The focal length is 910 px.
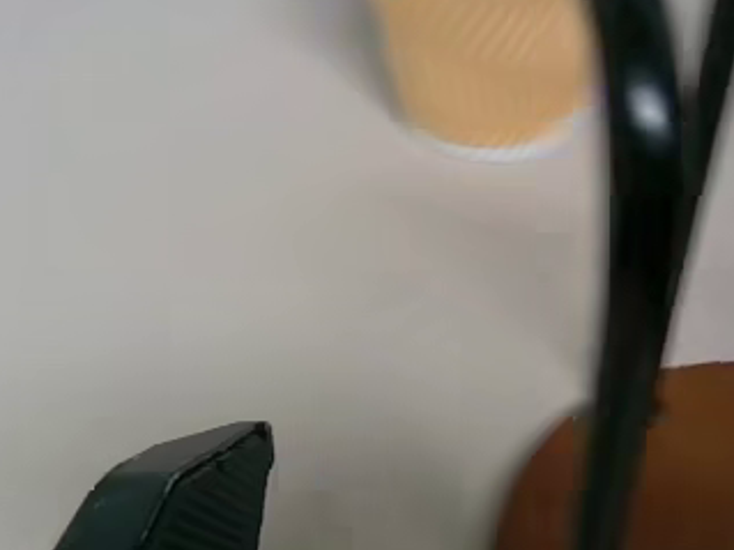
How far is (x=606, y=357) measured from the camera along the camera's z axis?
86mm

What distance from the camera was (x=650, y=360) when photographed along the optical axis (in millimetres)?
85

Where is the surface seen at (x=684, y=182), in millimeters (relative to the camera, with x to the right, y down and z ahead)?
(26, -8, 73)

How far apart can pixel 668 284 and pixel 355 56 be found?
0.776 ft

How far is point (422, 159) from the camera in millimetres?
265

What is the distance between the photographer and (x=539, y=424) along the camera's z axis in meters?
0.188

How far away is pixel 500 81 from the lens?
248 mm

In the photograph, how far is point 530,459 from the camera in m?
0.177

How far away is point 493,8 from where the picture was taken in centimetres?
23.1

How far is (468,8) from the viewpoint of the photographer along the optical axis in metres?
0.232

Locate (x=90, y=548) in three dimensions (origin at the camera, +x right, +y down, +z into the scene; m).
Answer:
(-0.021, 0.021, 0.070)

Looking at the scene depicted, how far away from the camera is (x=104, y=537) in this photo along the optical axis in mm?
71

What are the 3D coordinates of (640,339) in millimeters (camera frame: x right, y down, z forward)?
(26, 6, 83)
